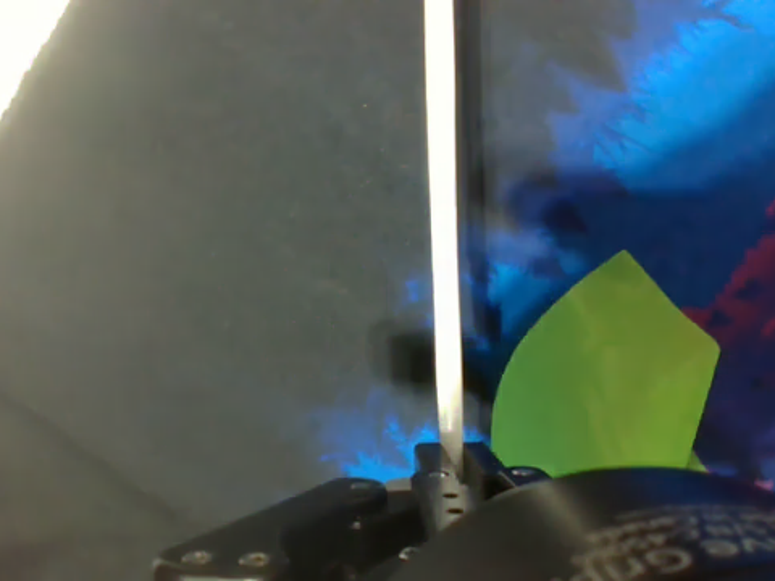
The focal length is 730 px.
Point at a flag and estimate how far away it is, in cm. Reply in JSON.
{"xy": [607, 380], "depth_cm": 34.4}
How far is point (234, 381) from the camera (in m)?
0.393
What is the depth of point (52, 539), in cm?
42.0
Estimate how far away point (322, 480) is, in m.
0.399
